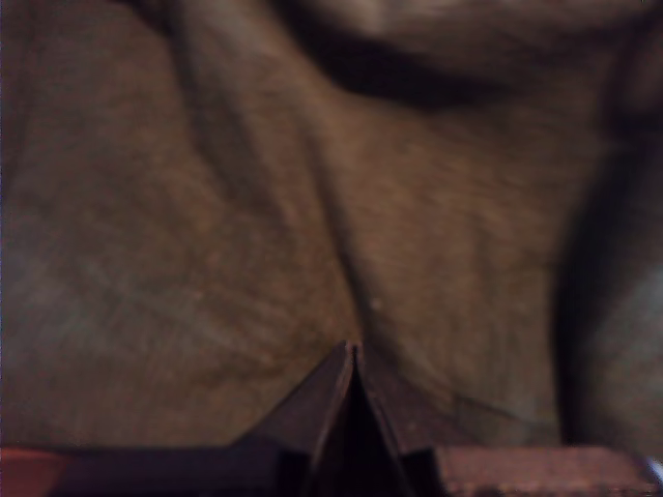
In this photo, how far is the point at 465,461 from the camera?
0.055 m

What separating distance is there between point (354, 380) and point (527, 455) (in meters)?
0.070

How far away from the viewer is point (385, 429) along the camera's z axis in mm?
88

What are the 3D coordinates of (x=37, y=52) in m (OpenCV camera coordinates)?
(-0.098, -0.066, 0.151)

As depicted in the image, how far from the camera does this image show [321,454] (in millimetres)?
84

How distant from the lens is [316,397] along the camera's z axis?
0.097m

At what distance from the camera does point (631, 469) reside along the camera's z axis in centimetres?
5.4

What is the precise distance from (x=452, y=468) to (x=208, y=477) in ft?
0.092

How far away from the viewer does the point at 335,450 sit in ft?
0.324

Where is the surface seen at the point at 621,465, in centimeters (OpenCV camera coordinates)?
(3.2, 2.4, 5.4)

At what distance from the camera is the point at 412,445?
0.079m

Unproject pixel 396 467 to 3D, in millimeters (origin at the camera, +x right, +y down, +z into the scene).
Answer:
(9, 36, 80)

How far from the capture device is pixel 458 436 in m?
0.081

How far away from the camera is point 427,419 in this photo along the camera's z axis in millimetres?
87
